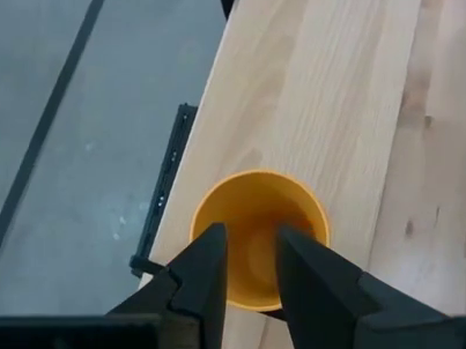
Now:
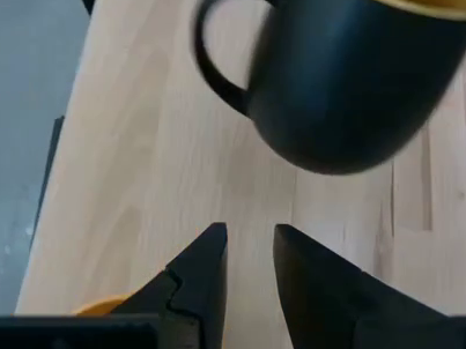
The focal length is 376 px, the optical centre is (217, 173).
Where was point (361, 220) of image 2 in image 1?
[457, 201]
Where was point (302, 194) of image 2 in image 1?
[399, 172]
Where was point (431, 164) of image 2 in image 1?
out of view
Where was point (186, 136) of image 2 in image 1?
[303, 100]
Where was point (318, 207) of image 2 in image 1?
[414, 185]
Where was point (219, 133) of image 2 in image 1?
[330, 99]
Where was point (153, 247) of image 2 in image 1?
hidden
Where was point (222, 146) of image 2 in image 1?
[332, 109]
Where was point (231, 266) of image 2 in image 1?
[330, 202]
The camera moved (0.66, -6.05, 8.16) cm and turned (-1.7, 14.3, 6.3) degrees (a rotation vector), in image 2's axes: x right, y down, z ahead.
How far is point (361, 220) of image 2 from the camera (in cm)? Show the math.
In image 1: (457, 201)
Lens distortion: small
With the camera's turn undone = (457, 201) rotated by (1.7, -14.3, -6.3) degrees = (342, 169)
Parallax in y = 169 − 220 = -51 px
Pixels from centre = 169 − 173 = -4 px
Depth = (focal length × move down − pixels from centre × move ahead) / parallax = (376 × (-6.05) − (-4) × 8.16) / (-51) = (-2274.8 − (-32.64)) / (-51) = -2242.16 / (-51) = 44.0 cm
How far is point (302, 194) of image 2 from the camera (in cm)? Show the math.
In image 1: (399, 172)
Lens distortion: small
With the camera's turn undone = (399, 172) rotated by (1.7, -14.3, -6.3) degrees = (292, 148)
Parallax in y = 148 − 194 = -46 px
Pixels from centre = 148 − 173 = -25 px
Depth = (focal length × move down − pixels from centre × move ahead) / parallax = (376 × (-6.05) − (-25) × 8.16) / (-46) = (-2274.8 − (-204)) / (-46) = -2070.8 / (-46) = 45.0 cm
